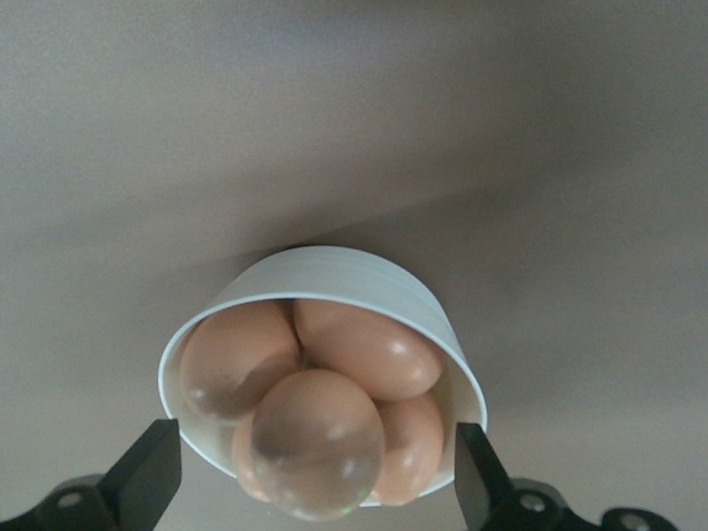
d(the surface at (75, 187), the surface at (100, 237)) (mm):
22
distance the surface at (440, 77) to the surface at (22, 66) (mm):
134
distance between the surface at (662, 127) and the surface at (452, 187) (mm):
66
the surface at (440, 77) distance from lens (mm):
143
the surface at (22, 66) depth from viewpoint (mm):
153
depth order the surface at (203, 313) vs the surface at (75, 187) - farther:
surface at (75, 187)
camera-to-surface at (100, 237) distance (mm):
191
